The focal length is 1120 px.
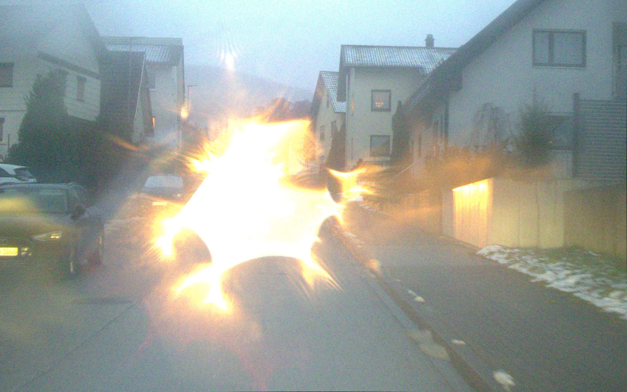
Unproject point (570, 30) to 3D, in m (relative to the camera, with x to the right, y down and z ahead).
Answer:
(8.71, -5.39, 37.69)

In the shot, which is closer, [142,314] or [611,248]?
[142,314]

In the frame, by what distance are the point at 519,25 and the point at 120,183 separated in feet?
73.3

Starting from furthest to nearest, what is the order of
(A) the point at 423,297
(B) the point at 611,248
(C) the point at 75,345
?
(B) the point at 611,248 → (A) the point at 423,297 → (C) the point at 75,345

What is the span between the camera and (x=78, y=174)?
42314 millimetres

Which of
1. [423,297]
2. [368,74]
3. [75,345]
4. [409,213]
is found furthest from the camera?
[368,74]

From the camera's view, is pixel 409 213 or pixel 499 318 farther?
pixel 409 213

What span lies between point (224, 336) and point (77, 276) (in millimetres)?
6024

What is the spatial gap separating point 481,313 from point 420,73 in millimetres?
57988

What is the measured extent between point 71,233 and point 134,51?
174 feet

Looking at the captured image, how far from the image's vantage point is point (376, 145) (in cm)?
6860

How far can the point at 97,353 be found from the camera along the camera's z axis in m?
9.70

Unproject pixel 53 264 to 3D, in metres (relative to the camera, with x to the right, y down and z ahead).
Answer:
(-3.63, 1.02, 15.77)

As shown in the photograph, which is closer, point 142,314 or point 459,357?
point 459,357

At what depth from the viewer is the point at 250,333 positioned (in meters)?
10.7

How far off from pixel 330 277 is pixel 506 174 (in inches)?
335

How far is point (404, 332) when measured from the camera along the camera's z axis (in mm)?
10829

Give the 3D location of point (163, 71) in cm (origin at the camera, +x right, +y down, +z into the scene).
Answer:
(-1024, -831, 7746)

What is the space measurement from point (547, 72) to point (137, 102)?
108 feet

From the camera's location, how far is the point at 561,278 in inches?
590

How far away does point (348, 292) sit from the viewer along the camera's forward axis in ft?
47.2

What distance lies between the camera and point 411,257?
19.7m

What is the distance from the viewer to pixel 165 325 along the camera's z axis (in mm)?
11145
